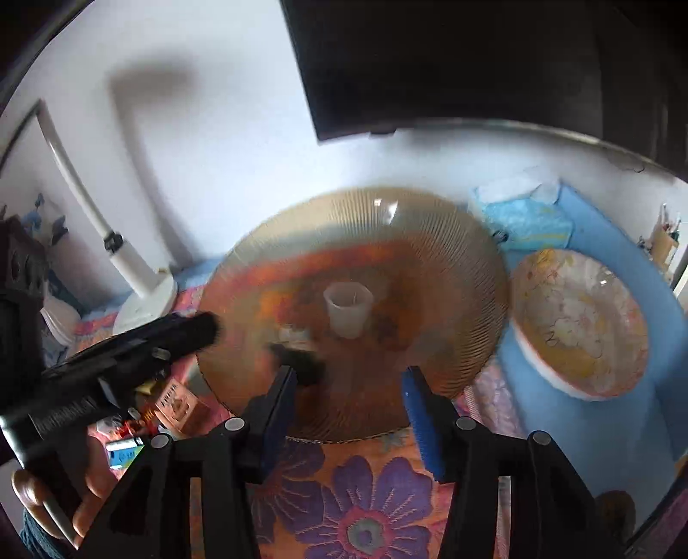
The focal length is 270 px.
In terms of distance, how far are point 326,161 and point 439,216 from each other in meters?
0.181

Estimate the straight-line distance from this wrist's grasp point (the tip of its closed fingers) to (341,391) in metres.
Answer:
0.081

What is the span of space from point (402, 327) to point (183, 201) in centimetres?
37.8

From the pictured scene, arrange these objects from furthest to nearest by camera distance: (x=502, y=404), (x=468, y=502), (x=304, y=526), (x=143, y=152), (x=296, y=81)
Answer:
(x=143, y=152), (x=296, y=81), (x=502, y=404), (x=304, y=526), (x=468, y=502)

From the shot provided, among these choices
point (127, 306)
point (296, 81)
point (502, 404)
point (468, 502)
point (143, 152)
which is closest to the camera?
point (468, 502)

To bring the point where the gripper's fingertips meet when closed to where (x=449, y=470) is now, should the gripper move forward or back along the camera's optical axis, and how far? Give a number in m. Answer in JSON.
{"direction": "back", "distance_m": 0.068}

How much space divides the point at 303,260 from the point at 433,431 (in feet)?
0.896

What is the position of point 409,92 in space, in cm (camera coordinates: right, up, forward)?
(5.8, 19.9, 18.4)

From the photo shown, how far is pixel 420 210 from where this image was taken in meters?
0.269

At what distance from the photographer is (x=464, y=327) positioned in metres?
0.196

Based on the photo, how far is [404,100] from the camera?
19.1 centimetres

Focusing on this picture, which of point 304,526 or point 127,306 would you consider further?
point 127,306

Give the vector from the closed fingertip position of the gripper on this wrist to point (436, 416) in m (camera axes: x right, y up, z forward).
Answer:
(0.029, -0.001, -0.049)

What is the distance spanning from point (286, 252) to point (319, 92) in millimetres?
187

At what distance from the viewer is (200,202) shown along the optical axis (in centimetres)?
34.9

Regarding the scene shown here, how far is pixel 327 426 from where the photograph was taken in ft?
0.497

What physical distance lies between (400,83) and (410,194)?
0.127 meters

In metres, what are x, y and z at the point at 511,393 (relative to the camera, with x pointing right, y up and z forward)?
(0.139, -0.075, 0.184)

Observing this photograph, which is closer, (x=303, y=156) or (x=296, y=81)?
(x=296, y=81)

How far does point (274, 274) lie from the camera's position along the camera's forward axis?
0.990 ft

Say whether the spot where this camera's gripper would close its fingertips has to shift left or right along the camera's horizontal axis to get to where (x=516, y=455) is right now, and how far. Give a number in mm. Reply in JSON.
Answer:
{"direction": "right", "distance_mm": 51}

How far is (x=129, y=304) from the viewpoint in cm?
36.7

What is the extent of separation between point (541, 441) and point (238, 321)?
0.255 metres

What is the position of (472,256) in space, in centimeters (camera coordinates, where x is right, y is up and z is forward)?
(11.3, 4.3, 21.7)

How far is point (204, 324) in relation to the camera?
125 mm

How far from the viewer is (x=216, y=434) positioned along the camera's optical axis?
6.6 centimetres

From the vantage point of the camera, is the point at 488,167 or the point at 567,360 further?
the point at 488,167
